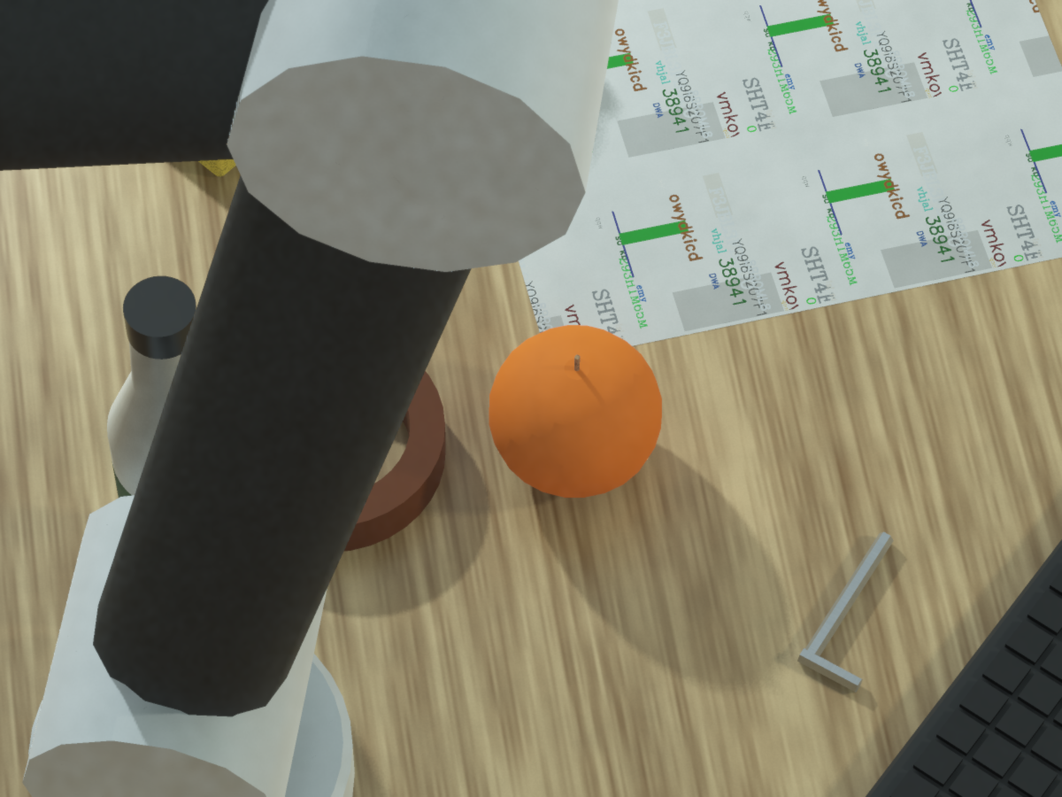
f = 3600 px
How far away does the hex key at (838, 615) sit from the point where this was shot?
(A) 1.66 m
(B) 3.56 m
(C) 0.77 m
(A) 1.66 m

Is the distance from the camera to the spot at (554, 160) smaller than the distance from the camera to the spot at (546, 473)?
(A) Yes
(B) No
(A) Yes

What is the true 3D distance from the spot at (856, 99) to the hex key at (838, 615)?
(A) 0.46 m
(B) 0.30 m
(B) 0.30 m

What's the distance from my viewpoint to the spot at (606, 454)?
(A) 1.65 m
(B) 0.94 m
(A) 1.65 m

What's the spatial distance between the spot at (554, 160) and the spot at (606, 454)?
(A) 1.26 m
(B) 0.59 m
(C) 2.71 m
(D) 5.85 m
(B) 0.59 m

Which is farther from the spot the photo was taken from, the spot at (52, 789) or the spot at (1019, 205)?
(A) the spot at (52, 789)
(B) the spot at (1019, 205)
(B) the spot at (1019, 205)

